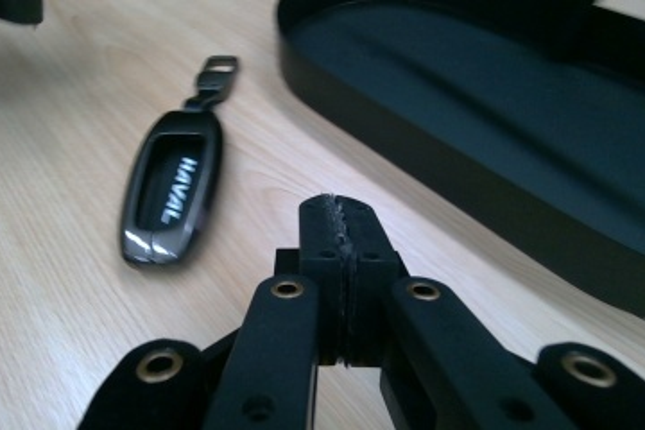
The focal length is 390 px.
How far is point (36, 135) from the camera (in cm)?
21.1
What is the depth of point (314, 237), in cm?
8.7
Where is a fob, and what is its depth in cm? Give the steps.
Location: (176, 169)
Edges: (140, 149), (218, 169)
Apparent size = √((218 − 140)² + (169 − 149)²) = 81 px
Real size ≈ 3.7 cm
Distance from the camera = focal length × real size ÷ apparent size = 390 × 3.7 ÷ 81 = 17.8 cm
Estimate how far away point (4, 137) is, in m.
0.21
